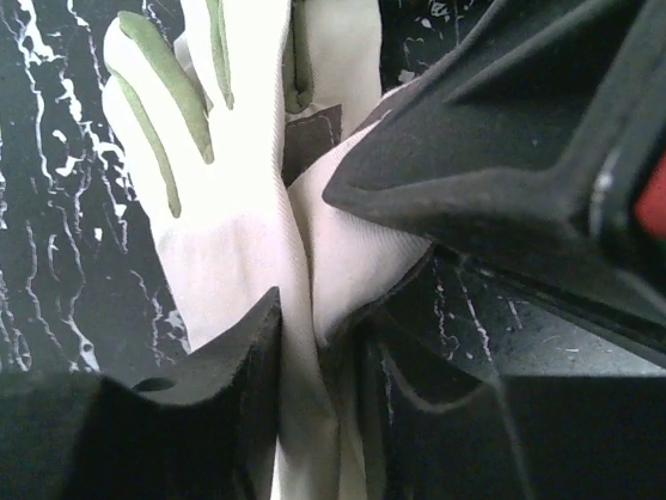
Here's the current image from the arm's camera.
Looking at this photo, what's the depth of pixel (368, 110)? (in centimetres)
It's 19 cm away.
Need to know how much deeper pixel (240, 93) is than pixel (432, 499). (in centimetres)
Around 11 cm deeper.
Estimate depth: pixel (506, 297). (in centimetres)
19 cm.
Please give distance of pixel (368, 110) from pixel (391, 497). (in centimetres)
Roughly 15 cm.
